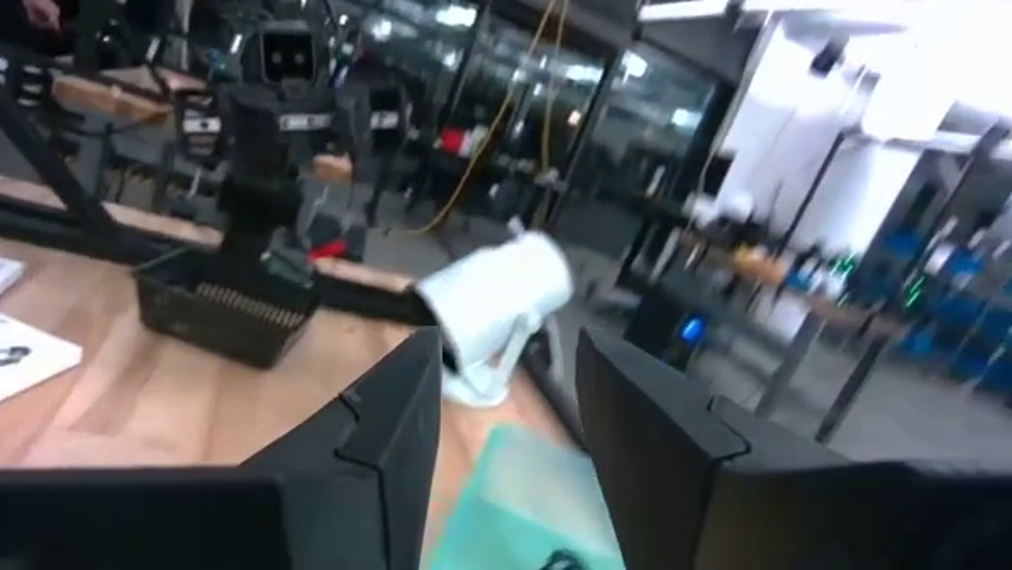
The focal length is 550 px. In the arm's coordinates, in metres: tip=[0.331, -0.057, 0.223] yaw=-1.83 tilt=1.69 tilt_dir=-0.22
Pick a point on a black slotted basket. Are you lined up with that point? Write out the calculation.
Black slotted basket: at (234, 309)
Going straight down, the gripper lands: below the picture
Offset right in the picture ~ -0.173 m
Offset up in the picture ~ 0.364 m
Picture right, in the arm's axes = (cos(yaw), sin(yaw)) = (cos(-1.83), sin(-1.83)) = (-0.256, -0.967)
Picture up, in the arm's axes = (-sin(yaw), cos(yaw)) = (0.967, -0.256)
Move = offset right * picture right + offset up * picture up = -0.173 * (-0.256, -0.967) + 0.364 * (0.967, -0.256) = (0.396, 0.074) m
New position = tip + move = (0.331, -0.057) + (0.396, 0.074) = (0.727, 0.017) m
Length of the move = sqrt(0.396**2 + 0.074**2) = 0.403 m
Lined up (within 0.02 m)? 0.403 >= 0.02, so no
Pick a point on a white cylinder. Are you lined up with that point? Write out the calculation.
White cylinder: at (506, 284)
Going straight down, the gripper lands: below the picture
Offset right in the picture ~ 0.058 m
Offset up in the picture ~ 0.431 m
Picture right, in the arm's axes = (cos(yaw), sin(yaw)) = (cos(-1.83), sin(-1.83)) = (-0.256, -0.967)
Picture up, in the arm's axes = (-sin(yaw), cos(yaw)) = (0.967, -0.256)
Move = offset right * picture right + offset up * picture up = 0.058 * (-0.256, -0.967) + 0.431 * (0.967, -0.256) = (0.402, -0.166) m
New position = tip + move = (0.331, -0.057) + (0.402, -0.166) = (0.733, -0.223) m
Length of the move = sqrt(0.402**2 + (-0.166)**2) = 0.435 m
Lined up (within 0.02 m)? 0.435 >= 0.02, so no
